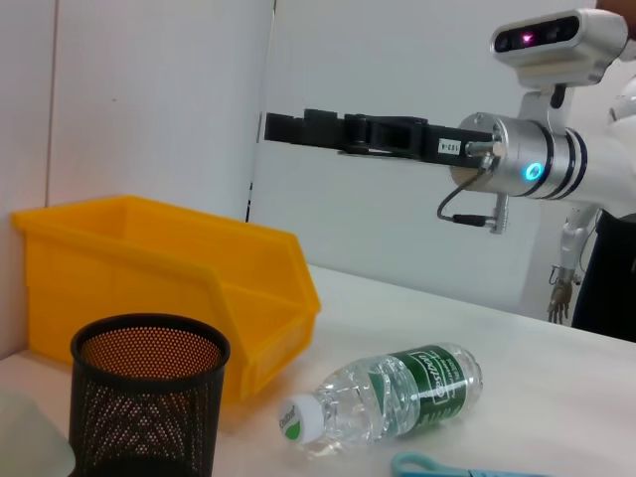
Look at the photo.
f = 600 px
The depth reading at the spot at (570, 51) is 0.376 metres.
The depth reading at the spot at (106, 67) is 0.537 metres.
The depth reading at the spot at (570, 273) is 2.288 metres.
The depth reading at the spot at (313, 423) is 0.401 metres.
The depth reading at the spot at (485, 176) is 0.403 metres.
